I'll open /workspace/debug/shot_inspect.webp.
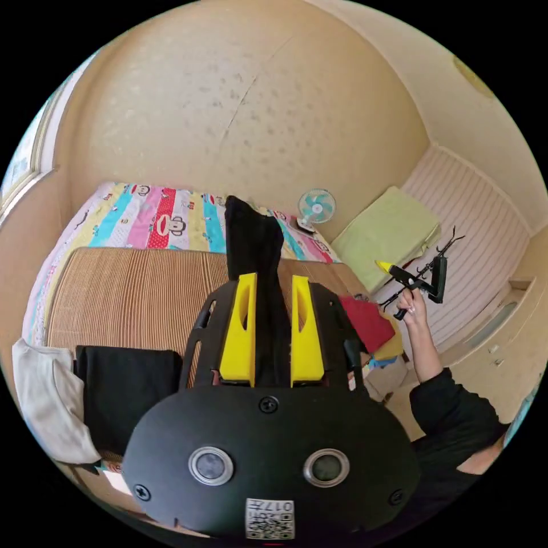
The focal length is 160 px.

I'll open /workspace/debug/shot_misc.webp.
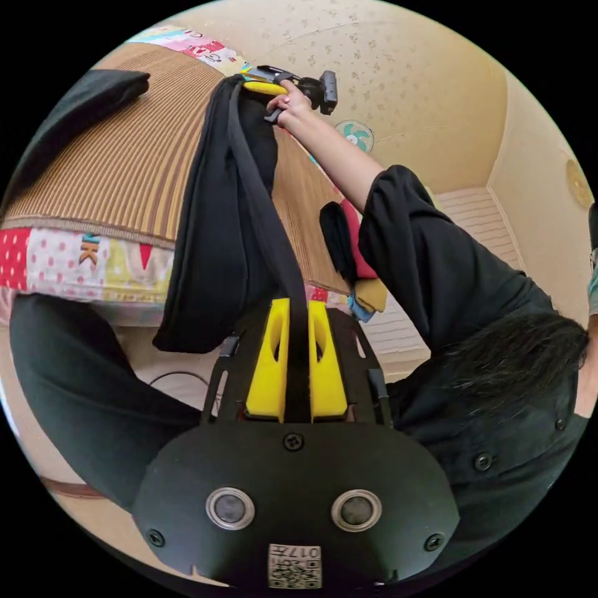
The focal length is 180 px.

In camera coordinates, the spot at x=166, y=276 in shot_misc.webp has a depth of 19.2 centimetres.
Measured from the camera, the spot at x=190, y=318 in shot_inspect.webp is 53.2 centimetres away.
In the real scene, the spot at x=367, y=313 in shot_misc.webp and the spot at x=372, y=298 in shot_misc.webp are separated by 10.4 centimetres, point to point.
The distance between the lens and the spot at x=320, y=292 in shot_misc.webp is 59.5 centimetres.
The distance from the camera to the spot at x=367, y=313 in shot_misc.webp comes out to 90.6 centimetres.
